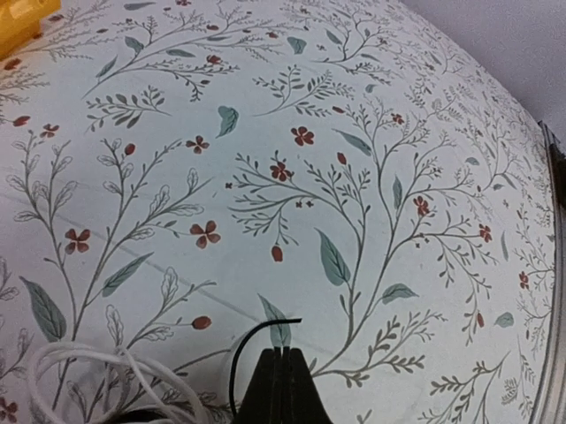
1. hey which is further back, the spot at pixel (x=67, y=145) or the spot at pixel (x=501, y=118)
spot at pixel (x=501, y=118)
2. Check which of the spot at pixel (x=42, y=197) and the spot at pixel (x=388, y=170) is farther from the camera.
spot at pixel (x=388, y=170)
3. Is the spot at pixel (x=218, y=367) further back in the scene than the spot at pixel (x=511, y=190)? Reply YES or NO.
NO
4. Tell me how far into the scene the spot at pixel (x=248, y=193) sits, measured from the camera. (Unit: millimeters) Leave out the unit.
158
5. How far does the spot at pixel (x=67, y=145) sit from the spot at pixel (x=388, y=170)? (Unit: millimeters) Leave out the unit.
205
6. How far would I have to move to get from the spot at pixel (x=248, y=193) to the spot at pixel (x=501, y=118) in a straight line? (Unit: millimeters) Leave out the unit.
424
